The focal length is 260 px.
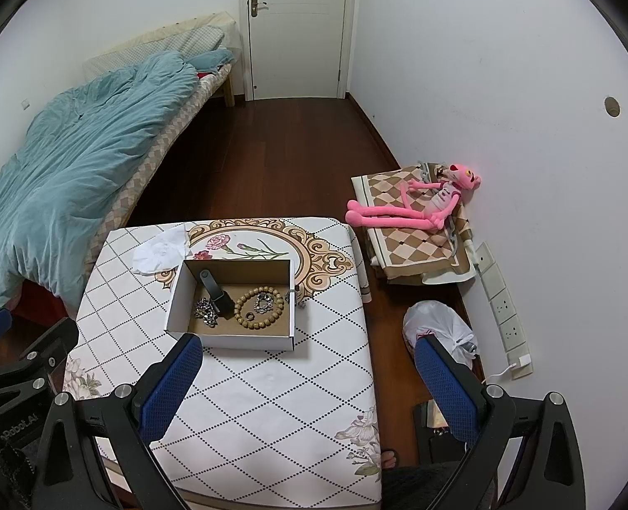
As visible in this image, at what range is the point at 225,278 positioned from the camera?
40.3 cm

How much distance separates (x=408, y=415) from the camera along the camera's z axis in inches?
25.79

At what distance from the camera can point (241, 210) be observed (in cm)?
114.8

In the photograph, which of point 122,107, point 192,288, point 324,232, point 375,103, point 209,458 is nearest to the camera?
point 209,458

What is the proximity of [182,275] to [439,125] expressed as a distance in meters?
1.03

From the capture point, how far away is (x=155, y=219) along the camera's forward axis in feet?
3.57

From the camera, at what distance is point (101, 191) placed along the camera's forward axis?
1.515ft

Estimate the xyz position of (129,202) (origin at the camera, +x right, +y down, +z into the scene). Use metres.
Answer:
(-0.527, -0.156, 0.585)

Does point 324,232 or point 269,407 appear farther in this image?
point 324,232

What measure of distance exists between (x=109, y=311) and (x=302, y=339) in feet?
1.22

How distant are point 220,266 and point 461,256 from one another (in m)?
0.74

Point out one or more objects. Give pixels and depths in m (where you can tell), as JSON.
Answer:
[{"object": "pink plush toy", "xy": [447, 200], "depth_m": 0.742}, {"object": "silver chain", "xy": [205, 311]}, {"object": "black watch", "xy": [217, 292], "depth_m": 0.356}, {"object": "wooden bead bracelet", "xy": [260, 309]}, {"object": "white plastic bag", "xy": [439, 325], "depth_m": 0.698}]

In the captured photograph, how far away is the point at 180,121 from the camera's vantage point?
88.8cm

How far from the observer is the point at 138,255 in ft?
1.42

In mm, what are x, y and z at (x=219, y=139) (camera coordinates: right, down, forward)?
(-637, -794, 1545)

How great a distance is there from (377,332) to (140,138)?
101.3cm

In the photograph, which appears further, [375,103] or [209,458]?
[375,103]

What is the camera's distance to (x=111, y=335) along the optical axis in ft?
1.10
